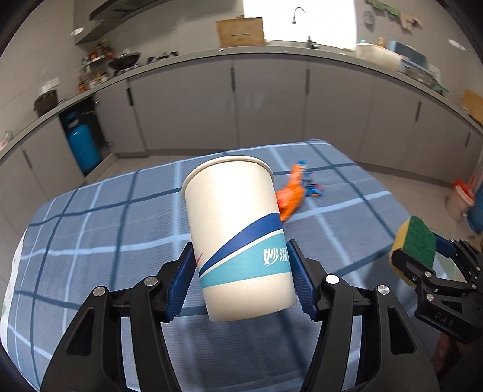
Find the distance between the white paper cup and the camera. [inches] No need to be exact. about 4 in
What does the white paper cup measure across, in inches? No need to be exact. about 2 in
